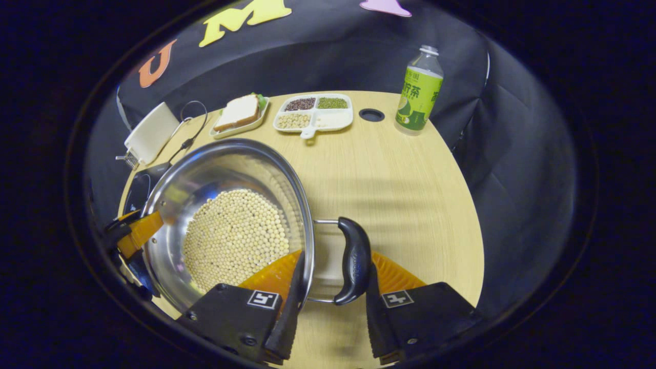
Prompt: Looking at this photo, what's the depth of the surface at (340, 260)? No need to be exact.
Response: 18 cm

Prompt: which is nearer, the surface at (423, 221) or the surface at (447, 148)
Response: the surface at (423, 221)

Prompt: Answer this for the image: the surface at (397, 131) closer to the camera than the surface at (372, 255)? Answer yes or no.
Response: no

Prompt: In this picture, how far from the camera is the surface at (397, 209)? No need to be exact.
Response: 20 cm

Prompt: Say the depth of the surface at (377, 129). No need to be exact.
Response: 29 cm

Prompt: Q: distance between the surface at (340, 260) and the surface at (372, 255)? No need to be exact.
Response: 7 cm

